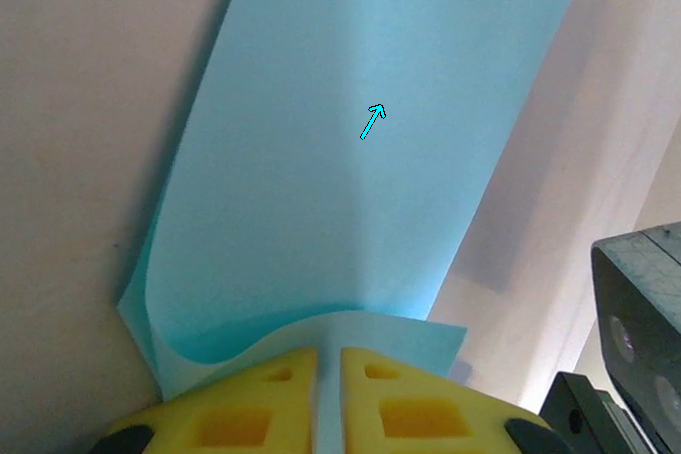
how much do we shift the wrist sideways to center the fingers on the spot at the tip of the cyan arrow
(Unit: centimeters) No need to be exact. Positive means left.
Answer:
-1
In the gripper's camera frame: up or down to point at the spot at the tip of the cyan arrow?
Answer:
up
